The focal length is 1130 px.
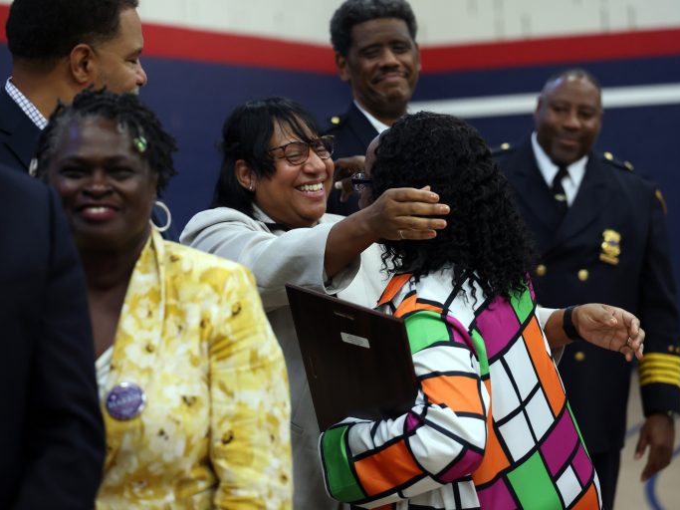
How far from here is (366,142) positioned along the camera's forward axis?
139 inches

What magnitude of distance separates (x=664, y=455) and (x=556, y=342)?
1.52 metres

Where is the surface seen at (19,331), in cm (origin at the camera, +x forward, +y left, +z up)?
(159, 45, -11)

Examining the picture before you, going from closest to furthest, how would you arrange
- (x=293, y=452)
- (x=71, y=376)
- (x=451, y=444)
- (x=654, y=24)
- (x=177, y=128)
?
(x=71, y=376)
(x=451, y=444)
(x=293, y=452)
(x=177, y=128)
(x=654, y=24)

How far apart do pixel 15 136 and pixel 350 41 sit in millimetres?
1571

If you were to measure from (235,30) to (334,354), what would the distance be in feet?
20.0

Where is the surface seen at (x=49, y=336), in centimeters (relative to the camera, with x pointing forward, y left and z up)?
(162, 42, -12)

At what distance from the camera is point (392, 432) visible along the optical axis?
204 cm

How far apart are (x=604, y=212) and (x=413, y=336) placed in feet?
7.56

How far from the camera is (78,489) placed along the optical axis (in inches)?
63.5

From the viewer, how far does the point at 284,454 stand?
183 centimetres

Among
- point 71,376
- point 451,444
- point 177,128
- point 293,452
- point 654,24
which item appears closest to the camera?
point 71,376

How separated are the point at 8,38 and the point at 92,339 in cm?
128

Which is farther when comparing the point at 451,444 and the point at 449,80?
the point at 449,80

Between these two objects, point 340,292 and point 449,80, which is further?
point 449,80

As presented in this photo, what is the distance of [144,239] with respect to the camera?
75.8 inches

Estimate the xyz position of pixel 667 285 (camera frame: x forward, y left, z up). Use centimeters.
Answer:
(401, -116, -11)

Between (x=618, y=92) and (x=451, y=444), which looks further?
(x=618, y=92)

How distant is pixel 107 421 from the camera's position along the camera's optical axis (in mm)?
1757

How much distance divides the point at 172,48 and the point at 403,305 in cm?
565

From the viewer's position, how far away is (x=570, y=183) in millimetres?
4368

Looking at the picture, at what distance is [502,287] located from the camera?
216 centimetres

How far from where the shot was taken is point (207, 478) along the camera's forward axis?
1.81 m
